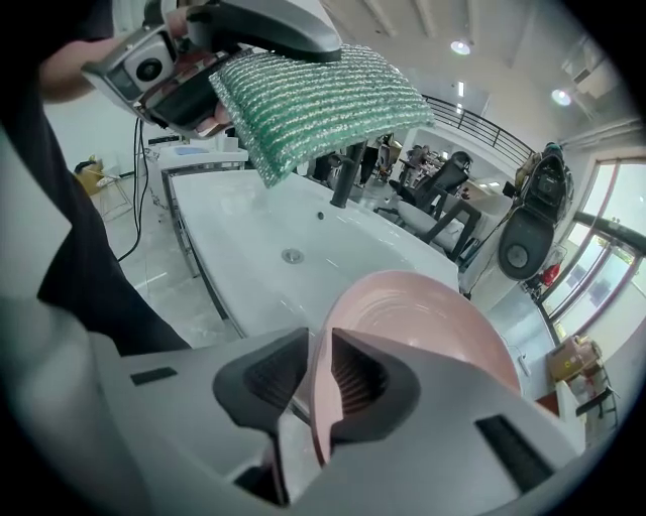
[request] distance from camera to the round pink plate seen at [424, 321]?
[1] 284 millimetres
[2] 82 millimetres
[3] 153 millimetres
[4] 44 millimetres
[reply] 3
[request] What depth does the camera see the point at [334, 115] at?
[1] 53 millimetres
[2] 29 millimetres
[reply] 1
[request] Tell me the distance between the point at [407, 186] and the round pink plate seen at [424, 321].
[1] 1014 millimetres
[2] 1793 millimetres
[reply] 2
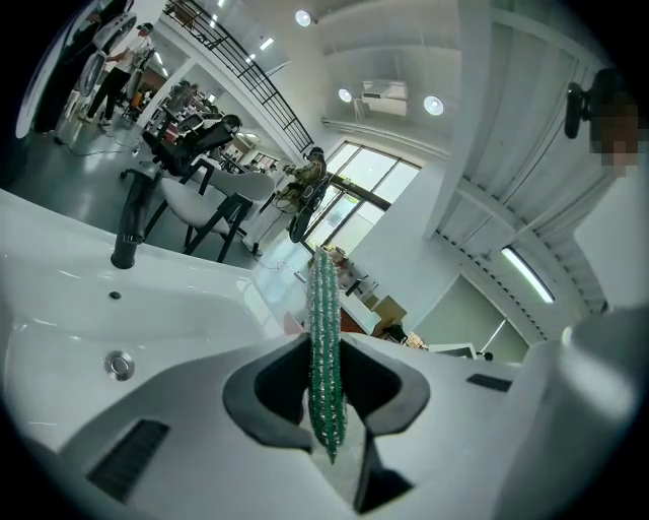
[request] distance from camera to the scrubber seen at [326, 354]?
[1] 86 millimetres
[2] 130 millimetres
[reply] 1
[request] What depth does the camera see the point at [462, 285] at?
[1] 9936 millimetres
[2] 6476 millimetres
[3] 4221 millimetres
[4] 2751 millimetres
[reply] 4
[request] Tell me the distance between the scrubber seen at [326, 354] and the point at [462, 285].
[1] 4200 millimetres
[2] 2588 millimetres
[3] 11063 millimetres
[4] 6817 millimetres
[reply] 1
